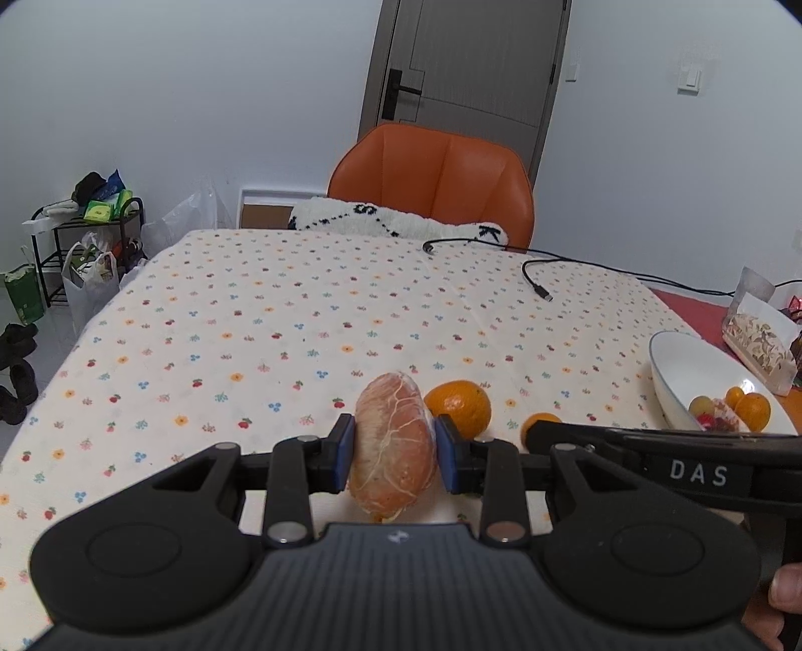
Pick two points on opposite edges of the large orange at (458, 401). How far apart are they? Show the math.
True size ≈ 3.4 cm
Edge pixels: (437, 386), (488, 424)
Size in pixels = √((488 − 437)² + (424 − 386)²) = 64 px
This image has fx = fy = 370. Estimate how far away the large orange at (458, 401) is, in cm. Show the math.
Depth = focal length × true size ÷ size in pixels = 370 × 3.4 ÷ 64 = 19.7 cm
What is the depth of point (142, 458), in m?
0.149
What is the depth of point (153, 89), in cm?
109.5
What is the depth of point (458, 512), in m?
0.163
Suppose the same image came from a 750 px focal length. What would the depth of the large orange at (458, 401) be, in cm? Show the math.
Depth = focal length × true size ÷ size in pixels = 750 × 3.4 ÷ 64 = 39.8 cm
